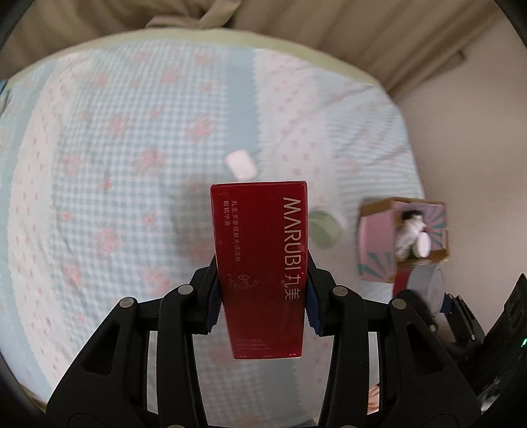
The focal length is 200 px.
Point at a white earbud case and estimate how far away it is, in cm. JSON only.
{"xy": [241, 163], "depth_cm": 33.7}
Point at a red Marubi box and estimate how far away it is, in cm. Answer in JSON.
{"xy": [261, 250], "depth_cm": 9.3}
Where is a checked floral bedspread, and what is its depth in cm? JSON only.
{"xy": [115, 164], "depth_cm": 26.4}
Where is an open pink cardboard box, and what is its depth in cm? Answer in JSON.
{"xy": [403, 240], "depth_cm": 37.5}
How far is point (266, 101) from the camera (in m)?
0.392
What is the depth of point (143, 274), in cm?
25.2
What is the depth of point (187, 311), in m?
0.070
